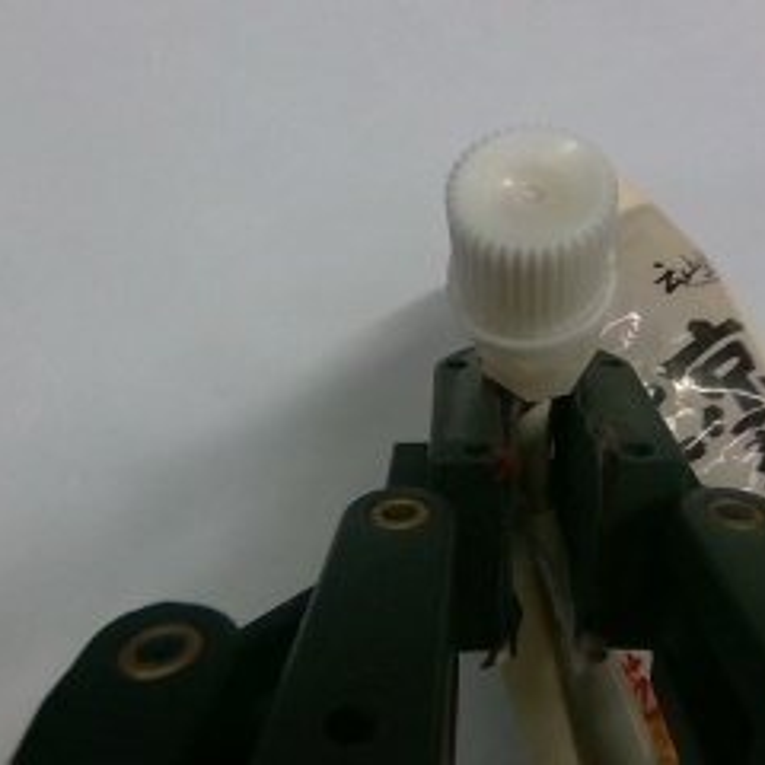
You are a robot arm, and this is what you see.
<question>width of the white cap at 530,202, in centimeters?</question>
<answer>1.8</answer>
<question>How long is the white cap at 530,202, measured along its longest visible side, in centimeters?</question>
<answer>3.4</answer>
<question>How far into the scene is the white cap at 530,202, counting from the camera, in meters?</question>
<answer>0.077</answer>
